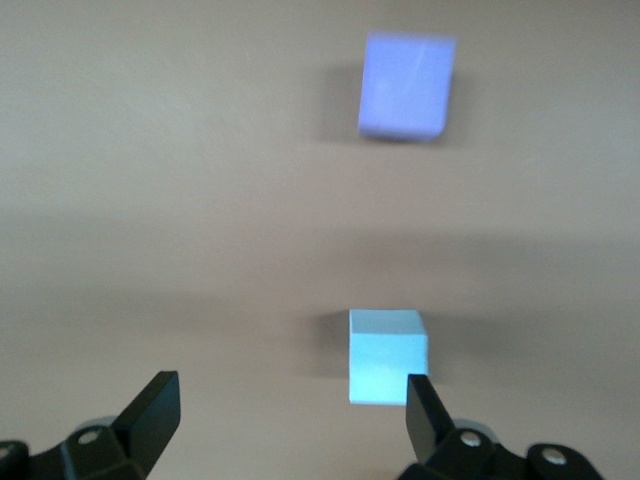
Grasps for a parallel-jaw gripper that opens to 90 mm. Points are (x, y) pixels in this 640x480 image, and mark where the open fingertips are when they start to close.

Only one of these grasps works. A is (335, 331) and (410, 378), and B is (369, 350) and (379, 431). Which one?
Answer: A

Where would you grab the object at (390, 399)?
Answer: [[335, 362], [434, 343]]

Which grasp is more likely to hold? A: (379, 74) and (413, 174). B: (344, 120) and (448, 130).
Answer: B

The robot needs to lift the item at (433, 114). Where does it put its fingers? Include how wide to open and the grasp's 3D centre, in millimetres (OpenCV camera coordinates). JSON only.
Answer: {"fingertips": [[347, 90], [453, 100]], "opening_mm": 83, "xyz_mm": [61, -114, 301]}

